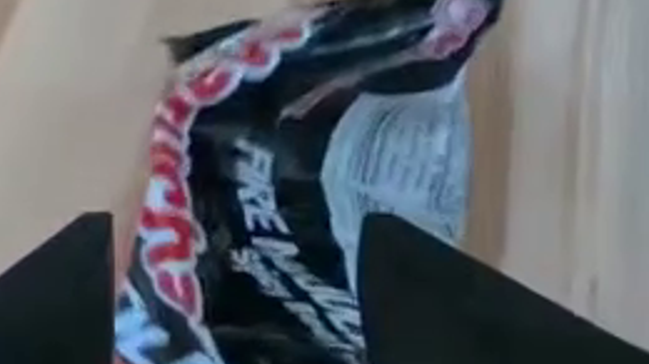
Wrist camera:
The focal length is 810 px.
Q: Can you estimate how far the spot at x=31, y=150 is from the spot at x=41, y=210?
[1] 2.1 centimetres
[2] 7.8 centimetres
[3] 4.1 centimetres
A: 1
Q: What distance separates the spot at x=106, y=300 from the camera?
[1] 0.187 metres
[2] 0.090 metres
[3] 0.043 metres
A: 2
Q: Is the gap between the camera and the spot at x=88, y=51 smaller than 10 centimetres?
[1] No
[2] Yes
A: 1
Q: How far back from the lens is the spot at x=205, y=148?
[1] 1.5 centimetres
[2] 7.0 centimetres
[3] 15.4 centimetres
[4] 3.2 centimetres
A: 3
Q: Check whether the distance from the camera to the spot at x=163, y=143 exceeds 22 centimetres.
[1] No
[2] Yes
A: 1
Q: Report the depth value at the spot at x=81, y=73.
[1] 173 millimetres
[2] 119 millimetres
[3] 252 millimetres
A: 3
